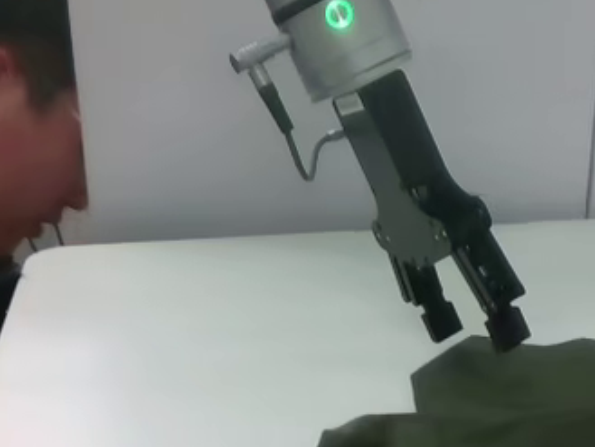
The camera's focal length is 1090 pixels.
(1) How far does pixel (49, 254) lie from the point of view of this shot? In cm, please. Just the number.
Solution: 83.0
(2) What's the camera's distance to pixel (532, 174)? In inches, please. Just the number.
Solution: 34.9
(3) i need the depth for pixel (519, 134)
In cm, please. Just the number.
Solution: 87.5
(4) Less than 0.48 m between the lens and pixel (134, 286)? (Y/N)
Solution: N.
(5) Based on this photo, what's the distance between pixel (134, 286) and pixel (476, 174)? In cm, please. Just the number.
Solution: 29.7
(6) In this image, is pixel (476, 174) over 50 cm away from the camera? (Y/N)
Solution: Y.
